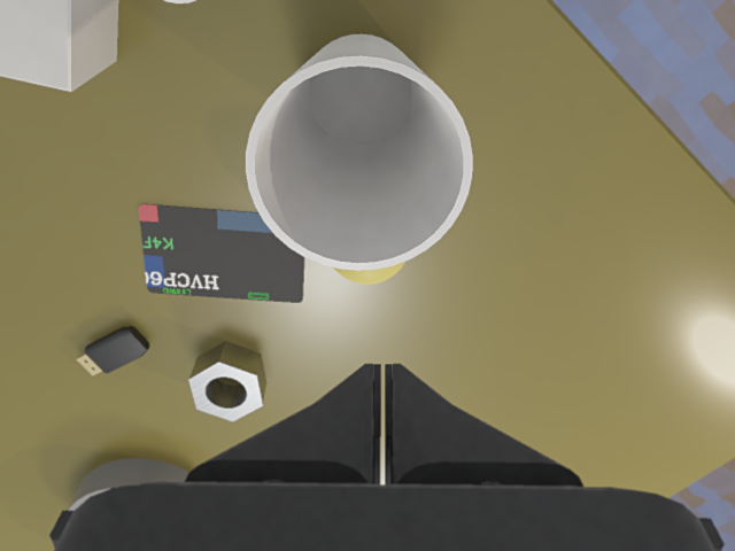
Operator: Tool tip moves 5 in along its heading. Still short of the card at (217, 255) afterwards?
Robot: Yes
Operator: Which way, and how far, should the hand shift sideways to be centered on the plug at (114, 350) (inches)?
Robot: Left: 6.0 in
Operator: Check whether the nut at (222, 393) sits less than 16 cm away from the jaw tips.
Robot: No
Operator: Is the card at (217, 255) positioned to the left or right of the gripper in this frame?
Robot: Left
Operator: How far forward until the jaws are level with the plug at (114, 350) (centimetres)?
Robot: 17.1 cm
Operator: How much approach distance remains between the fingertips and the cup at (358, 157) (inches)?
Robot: 6.6 in
